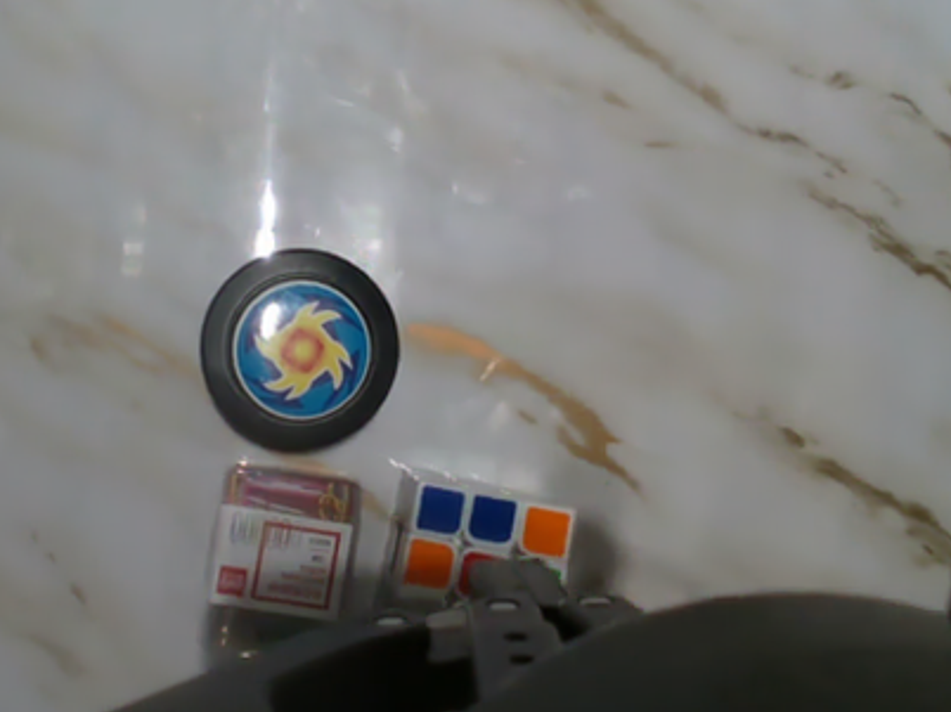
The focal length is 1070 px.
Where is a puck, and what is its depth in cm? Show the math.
Pixel: (299, 329)
Edges: (300, 249), (300, 450)
Apparent size = 450 - 249 = 201 px
Real size ≈ 7.4 cm
Depth = focal length × real size / apparent size = 1070 × 7.4 / 201 = 39.4 cm
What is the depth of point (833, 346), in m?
0.424
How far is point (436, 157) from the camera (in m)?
0.421
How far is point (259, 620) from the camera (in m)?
0.394
